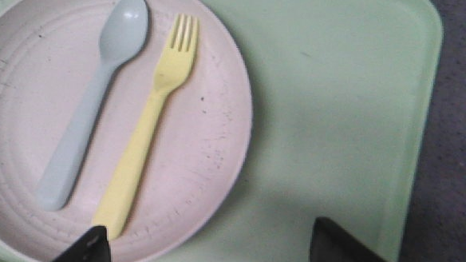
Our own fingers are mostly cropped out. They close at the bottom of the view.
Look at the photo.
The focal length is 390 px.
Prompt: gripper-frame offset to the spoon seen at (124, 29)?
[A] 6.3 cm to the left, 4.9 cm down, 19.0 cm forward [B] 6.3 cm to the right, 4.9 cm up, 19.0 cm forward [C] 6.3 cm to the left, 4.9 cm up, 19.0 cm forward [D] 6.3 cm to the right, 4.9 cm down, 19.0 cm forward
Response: C

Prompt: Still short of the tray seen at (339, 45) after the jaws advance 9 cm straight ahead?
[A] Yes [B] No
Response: A

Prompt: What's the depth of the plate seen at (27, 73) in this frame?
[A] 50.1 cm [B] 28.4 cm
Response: B

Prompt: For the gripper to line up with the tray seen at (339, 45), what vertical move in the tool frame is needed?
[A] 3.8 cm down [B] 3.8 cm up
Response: B

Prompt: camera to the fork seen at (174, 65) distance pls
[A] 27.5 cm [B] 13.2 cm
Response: A

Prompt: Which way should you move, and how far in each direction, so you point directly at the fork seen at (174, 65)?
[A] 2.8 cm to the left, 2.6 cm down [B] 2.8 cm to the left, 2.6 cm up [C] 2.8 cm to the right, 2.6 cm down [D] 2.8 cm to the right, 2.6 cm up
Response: B

